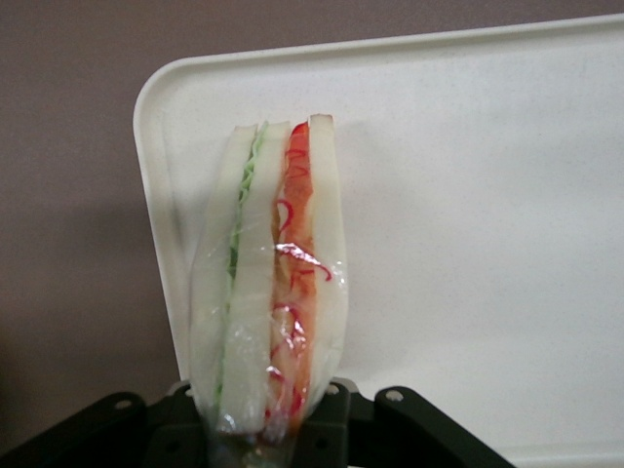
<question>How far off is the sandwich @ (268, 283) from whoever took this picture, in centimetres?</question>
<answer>approx. 11.1 cm</answer>
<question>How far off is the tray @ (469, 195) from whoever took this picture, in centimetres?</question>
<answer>approx. 21.1 cm</answer>
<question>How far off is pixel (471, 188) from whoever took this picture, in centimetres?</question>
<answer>approx. 21.0 cm</answer>
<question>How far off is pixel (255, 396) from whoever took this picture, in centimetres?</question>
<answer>approx. 9.8 cm</answer>
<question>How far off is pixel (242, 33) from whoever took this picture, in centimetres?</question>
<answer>approx. 19.7 cm</answer>
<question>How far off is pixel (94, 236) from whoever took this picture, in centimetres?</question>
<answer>approx. 22.4 cm</answer>
